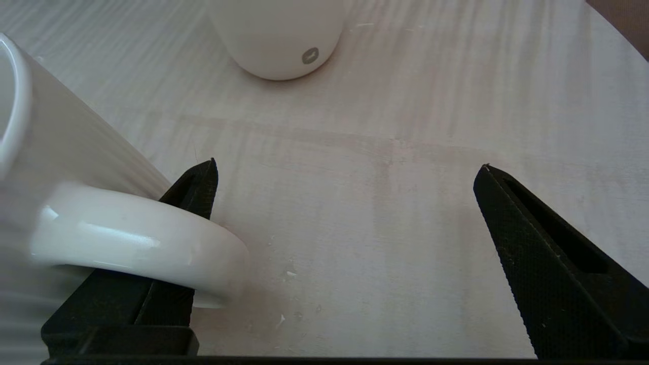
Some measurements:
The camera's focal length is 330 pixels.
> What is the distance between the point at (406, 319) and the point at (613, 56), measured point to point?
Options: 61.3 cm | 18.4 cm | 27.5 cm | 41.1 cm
18.4 cm
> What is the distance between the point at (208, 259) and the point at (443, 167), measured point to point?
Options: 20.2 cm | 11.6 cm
11.6 cm
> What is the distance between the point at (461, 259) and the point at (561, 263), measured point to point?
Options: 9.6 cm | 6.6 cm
6.6 cm
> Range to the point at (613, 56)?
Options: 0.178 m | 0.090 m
0.178 m
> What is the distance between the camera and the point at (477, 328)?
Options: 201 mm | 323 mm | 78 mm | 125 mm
125 mm
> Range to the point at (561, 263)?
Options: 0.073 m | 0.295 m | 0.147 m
0.073 m
